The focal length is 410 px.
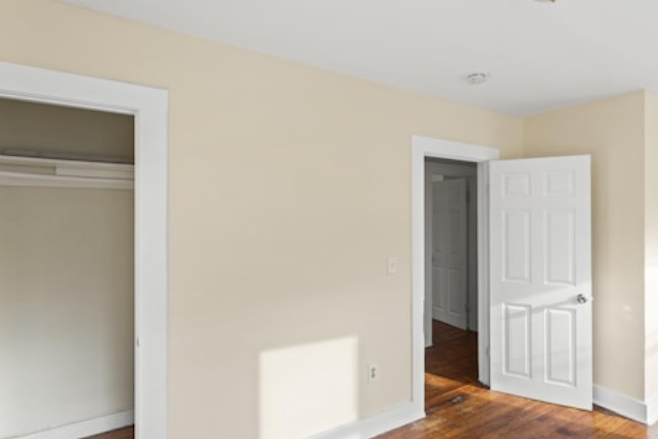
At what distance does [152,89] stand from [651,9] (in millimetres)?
2373

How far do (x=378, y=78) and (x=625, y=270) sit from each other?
2297mm

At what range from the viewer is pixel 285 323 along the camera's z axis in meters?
2.46

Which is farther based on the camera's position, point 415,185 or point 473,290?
point 473,290

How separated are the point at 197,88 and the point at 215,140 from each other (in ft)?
0.92

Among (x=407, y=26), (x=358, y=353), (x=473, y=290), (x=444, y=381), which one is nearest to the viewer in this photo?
(x=407, y=26)

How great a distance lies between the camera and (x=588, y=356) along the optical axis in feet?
9.47

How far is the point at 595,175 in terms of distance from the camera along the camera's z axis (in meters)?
2.98

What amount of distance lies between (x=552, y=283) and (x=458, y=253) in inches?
90.3

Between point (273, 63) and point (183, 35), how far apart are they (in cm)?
49

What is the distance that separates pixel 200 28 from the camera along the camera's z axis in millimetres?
2137

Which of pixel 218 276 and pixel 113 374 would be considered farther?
pixel 113 374

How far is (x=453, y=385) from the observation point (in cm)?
354

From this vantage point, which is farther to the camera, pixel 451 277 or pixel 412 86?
pixel 451 277

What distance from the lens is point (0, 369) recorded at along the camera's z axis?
2772 millimetres

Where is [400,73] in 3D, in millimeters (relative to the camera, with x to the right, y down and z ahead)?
(478, -955, 2618)

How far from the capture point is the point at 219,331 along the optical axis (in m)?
2.27

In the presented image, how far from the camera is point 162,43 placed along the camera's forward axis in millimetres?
2160

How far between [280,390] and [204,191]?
1215mm

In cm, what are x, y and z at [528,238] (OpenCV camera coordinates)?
(165, 16, 318)

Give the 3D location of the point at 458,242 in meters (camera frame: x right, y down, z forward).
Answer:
(1.78, 0.32, 5.37)

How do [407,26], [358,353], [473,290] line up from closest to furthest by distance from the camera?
1. [407,26]
2. [358,353]
3. [473,290]

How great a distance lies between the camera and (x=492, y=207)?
11.1 ft
